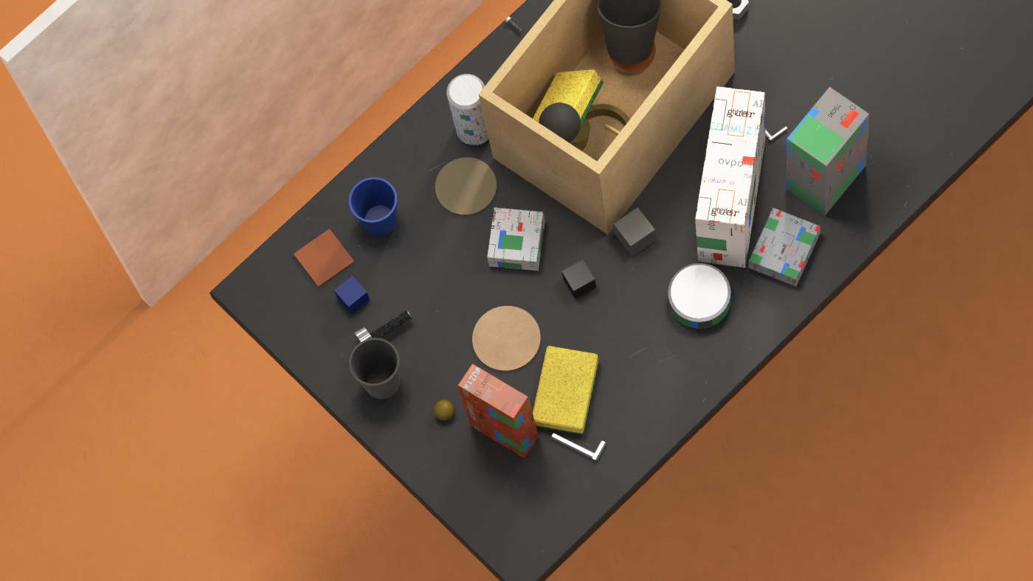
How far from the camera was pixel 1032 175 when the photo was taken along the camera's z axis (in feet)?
15.56

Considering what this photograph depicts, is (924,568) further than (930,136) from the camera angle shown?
Yes

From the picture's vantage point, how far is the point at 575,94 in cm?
404.7

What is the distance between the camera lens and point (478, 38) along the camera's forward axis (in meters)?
4.91

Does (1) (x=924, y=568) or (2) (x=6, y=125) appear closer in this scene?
(1) (x=924, y=568)

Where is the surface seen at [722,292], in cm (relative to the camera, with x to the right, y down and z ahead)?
(27.9, 0.2, 402.3)

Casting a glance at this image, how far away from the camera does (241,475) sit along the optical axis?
15.346 ft

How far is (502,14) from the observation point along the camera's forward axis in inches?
193.55

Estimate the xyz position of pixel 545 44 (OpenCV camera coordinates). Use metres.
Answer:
(0.039, -0.333, 4.023)

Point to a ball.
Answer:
(443, 410)

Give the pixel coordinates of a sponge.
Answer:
(565,390)

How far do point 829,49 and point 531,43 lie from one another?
18.32 inches

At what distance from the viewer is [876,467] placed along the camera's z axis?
4.60 metres

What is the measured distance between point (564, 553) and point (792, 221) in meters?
0.55

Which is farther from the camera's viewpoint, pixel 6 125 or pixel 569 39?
pixel 6 125

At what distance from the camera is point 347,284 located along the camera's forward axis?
160.40 inches

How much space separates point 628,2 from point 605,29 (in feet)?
0.22

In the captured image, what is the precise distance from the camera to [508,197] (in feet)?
13.56

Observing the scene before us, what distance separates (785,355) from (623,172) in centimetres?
78.3
